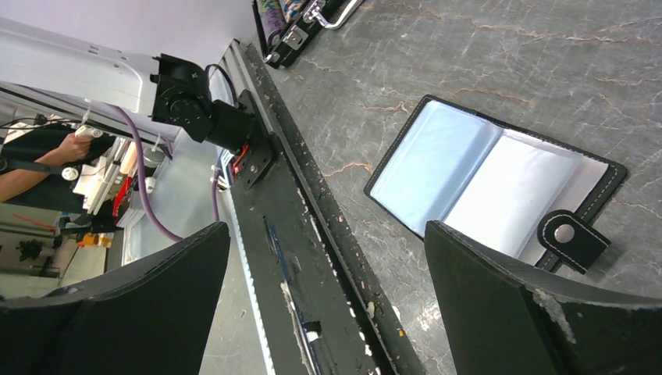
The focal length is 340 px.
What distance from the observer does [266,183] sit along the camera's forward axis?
1.460ft

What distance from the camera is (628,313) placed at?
0.159 ft

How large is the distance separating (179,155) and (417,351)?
66.5cm

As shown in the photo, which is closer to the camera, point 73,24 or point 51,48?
point 51,48

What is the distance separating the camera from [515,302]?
78 millimetres

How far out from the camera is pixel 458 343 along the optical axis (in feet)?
0.37

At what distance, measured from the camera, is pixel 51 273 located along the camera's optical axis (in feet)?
15.50

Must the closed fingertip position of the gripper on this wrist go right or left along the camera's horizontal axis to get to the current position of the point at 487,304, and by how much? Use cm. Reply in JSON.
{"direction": "right", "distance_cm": 4.4}

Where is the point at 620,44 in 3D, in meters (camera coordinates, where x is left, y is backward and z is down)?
(-0.176, -0.203, -0.088)

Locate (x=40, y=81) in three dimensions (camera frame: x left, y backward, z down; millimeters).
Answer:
(309, -357, -114)

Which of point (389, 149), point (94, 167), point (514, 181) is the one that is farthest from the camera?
point (94, 167)

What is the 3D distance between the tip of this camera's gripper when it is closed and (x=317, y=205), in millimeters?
224

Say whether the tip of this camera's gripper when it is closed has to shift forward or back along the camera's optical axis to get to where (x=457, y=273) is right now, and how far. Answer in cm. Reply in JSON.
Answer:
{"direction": "back", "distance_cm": 3.7}

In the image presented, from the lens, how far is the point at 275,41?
46.8 centimetres

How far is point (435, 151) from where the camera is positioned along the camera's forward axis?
10.37 inches

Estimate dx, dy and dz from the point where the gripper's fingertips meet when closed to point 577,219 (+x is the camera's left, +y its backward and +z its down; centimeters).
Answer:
(-12.2, -1.4, -0.2)

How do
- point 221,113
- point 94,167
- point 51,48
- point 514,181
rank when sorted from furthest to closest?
point 94,167, point 221,113, point 51,48, point 514,181

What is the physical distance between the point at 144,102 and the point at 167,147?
43.1 centimetres

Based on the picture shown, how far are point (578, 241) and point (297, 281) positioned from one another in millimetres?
251

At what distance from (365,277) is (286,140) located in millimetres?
232

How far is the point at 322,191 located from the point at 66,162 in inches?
49.63

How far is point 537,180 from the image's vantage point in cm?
19.8

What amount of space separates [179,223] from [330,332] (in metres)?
0.44

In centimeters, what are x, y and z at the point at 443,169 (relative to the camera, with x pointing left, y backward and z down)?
(-8.6, -25.5, -1.5)

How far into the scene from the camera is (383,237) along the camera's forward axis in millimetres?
288

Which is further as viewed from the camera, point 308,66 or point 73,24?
point 73,24
